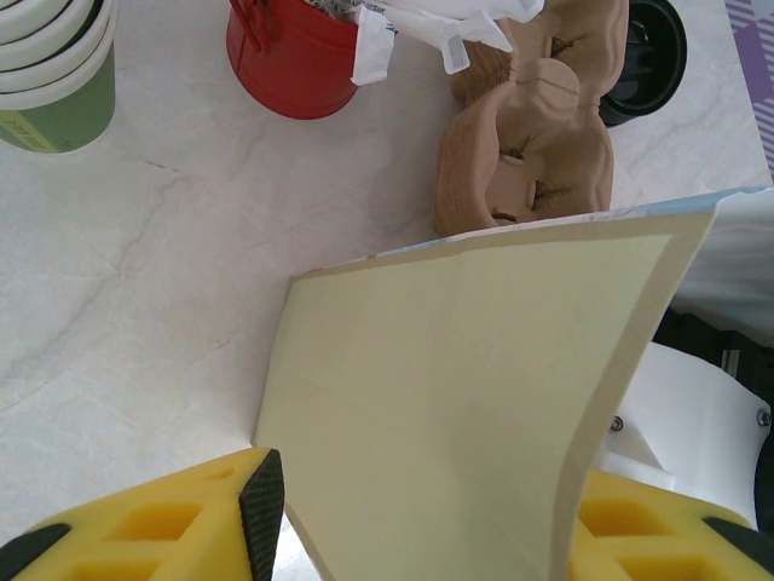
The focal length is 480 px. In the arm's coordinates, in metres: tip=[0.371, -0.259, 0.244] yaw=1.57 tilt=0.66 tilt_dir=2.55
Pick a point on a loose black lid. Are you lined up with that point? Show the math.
Loose black lid: at (646, 49)
Spot straight below the gripper: (239, 375)
Error right in the picture ≈ 0.305 m
Error up in the picture ≈ 0.252 m
Picture right, in the arm's axes = (cos(yaw), sin(yaw)) = (cos(1.57), sin(1.57)) = (0.001, 1.000)
Picture up, in the arm's axes = (-sin(yaw), cos(yaw)) = (-1.000, 0.001)
Move = error right · picture right + error up · picture up = 0.305 · (0.001, 1.000) + 0.252 · (-1.000, 0.001) = (-0.252, 0.305) m
New position = tip + move = (0.371, -0.259) + (-0.252, 0.305) = (0.119, 0.046) m
Length of the move = √((-0.252)² + 0.305²) = 0.396 m
Lined up (within 0.02 m)? 0.396 ≥ 0.02, so no
